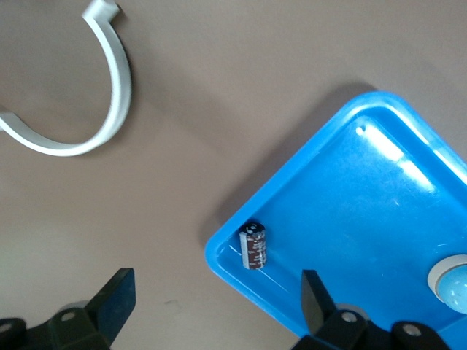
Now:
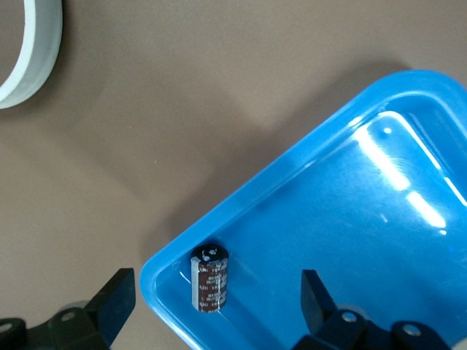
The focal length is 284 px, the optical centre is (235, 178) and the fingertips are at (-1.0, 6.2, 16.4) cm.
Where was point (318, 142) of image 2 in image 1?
[318, 144]
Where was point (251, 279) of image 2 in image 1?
[282, 243]
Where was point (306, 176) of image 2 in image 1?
[312, 165]
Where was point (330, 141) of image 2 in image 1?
[325, 142]
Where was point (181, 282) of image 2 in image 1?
[232, 252]
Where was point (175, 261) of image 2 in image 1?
[229, 237]
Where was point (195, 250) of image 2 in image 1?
[241, 227]
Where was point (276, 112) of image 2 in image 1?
[286, 125]
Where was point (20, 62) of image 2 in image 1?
[110, 116]
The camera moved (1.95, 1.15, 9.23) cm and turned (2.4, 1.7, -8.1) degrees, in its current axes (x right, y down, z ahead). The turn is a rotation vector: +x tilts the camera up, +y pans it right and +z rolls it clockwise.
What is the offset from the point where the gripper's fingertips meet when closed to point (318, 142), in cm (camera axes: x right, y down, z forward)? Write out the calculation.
Same point in image 1: (318, 144)
Lens distortion: small
Corrected for the turn = (318, 144) rotated by (-2.4, -1.7, 8.1) degrees = (312, 167)
Disparity in y = 167 - 142 = 25 px
Pixels from centre = 167 - 178 = -11 px
Depth = (focal length * move down - pixels from centre * move ahead) / disparity = (284 * 1.15 - (-11) * 9.23) / 25 = (326.6 - (-101.53)) / 25 = 428.13 / 25 = 17.1 cm
Right of the camera = (x - centre x) * depth / focal length = (318 - 235) * 17.1 / 284 = 5.0 cm
Down from the camera = (y - centre y) * depth / focal length = (142 - 178) * 17.1 / 284 = -2.2 cm
From the fingertips = (right, down, depth) - fingertips = (5.0, -2.2, 17.1) - (-1.0, 6.2, 16.4) = (6.0, -8.4, 0.7) cm
Between the fingers? no
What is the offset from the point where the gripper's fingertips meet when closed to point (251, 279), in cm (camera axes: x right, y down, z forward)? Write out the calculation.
Same point in image 1: (282, 243)
Lens distortion: small
Corrected for the turn = (282, 243) rotated by (-2.4, -1.7, 8.1) degrees = (263, 261)
Disparity in y = 261 - 279 = -18 px
Pixels from centre = 261 - 178 = 83 px
Depth = (focal length * move down - pixels from centre * move ahead) / disparity = (284 * 1.15 - 83 * 9.23) / (-18) = (326.6 - 766.09) / (-18) = -439.49 / (-18) = 24.4 cm
Right of the camera = (x - centre x) * depth / focal length = (251 - 235) * 24.4 / 284 = 1.4 cm
Down from the camera = (y - centre y) * depth / focal length = (279 - 178) * 24.4 / 284 = 8.7 cm
From the fingertips = (right, down, depth) - fingertips = (1.4, 8.7, 24.4) - (-1.0, 6.2, 16.4) = (2.4, 2.5, 8.0) cm
Between the fingers? no
